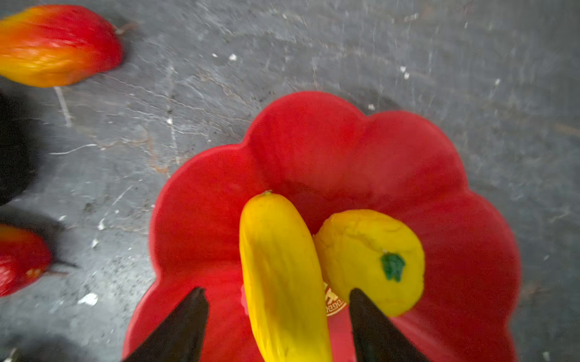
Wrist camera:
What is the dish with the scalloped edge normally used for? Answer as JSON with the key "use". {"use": "holding fruit or other food"}
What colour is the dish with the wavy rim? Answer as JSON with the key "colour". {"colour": "red"}
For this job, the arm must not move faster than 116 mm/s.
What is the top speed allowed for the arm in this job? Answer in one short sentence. The arm's top allowed speed is 116 mm/s.
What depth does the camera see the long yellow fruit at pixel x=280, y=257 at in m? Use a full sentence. The distance from the camera to the long yellow fruit at pixel x=280, y=257 is 0.120 m.
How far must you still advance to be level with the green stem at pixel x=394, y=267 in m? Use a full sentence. Counting only the direction the gripper points, the green stem at pixel x=394, y=267 is ahead of the jaw tips by 0.019 m.
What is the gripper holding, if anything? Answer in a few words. Nothing, its fingers are open
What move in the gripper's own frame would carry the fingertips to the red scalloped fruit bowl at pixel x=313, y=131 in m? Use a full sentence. Relative to the jaws and in their own frame, the red scalloped fruit bowl at pixel x=313, y=131 is 0.025 m to the right, 0.050 m up and 0.085 m forward.
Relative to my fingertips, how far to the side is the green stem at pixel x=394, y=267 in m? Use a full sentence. Measured left/right from the fingertips, the green stem at pixel x=394, y=267 sits 0.064 m to the right.
